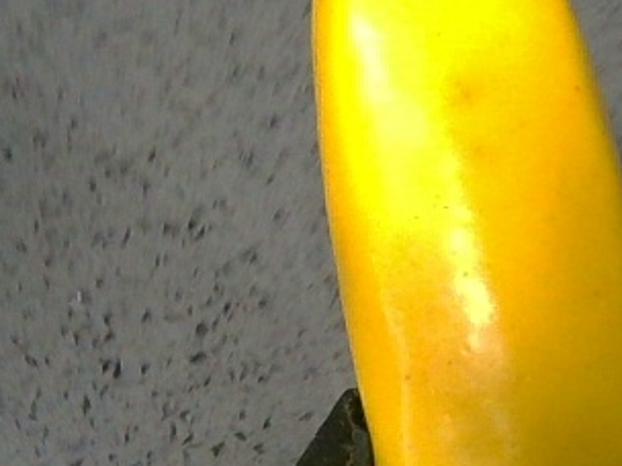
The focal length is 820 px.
* **the banana seen at <496, 317> to the surface at <48, 135> straight line:** 4.6 in
